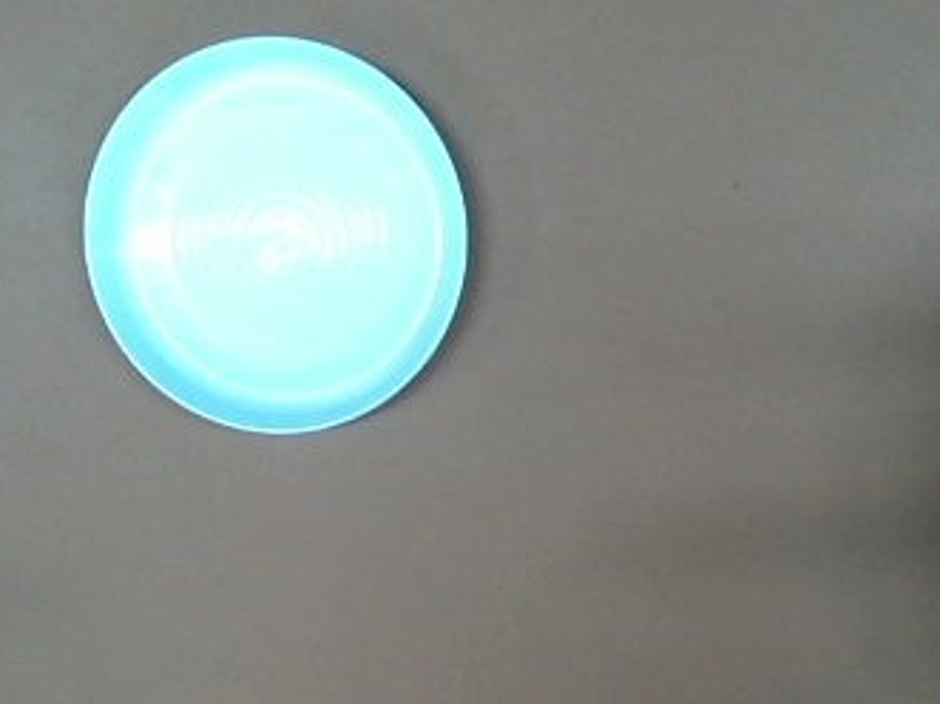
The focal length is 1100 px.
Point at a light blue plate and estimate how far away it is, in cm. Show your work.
Position in the image: (274, 220)
Edge pixels: (276, 38), (276, 432)
Apparent span = 432 - 38 = 394 px
Physical span ≈ 18.5 cm
Distance from the camera = focal length · physical span / apparent span = 1100 · 18.5 / 394 = 51.6 cm
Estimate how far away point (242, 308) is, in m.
0.542
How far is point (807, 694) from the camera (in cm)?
57.3
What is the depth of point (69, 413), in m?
0.564
